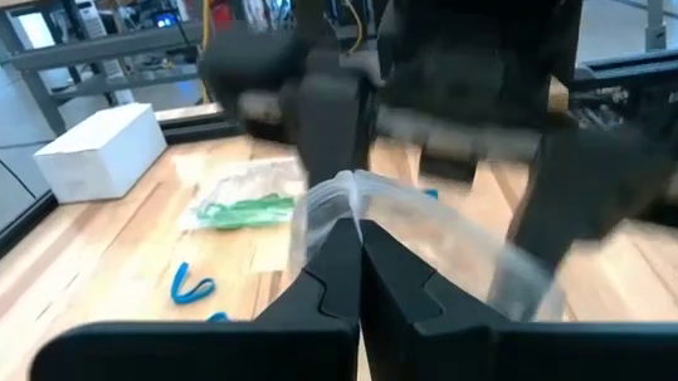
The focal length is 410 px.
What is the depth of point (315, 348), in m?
0.035
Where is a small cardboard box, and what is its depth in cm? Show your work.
Pixel: (94, 161)
Edges: (53, 190), (158, 123)
Apparent size = sqrt((158 - 53)^2 + (190 - 123)^2) = 125 px
Physical size ≈ 17.8 cm
Distance = focal length * physical size / apparent size = 410 * 17.8 / 125 = 58.4 cm
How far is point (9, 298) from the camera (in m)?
0.420
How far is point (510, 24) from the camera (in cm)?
13.2
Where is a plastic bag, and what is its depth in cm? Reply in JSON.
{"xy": [250, 193], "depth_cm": 51.8}
